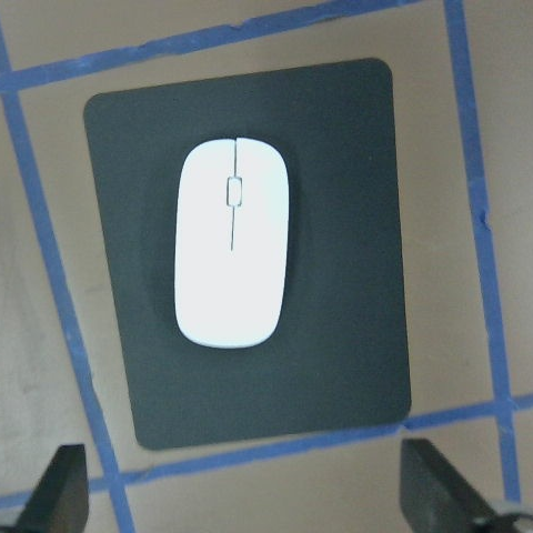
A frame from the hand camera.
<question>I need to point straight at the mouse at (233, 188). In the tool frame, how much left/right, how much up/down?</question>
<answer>Right 0.2 inches, then up 3.4 inches.</answer>
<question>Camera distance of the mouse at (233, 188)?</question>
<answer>Around 10.5 inches.</answer>
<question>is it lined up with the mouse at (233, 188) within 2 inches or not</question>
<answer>No.</answer>
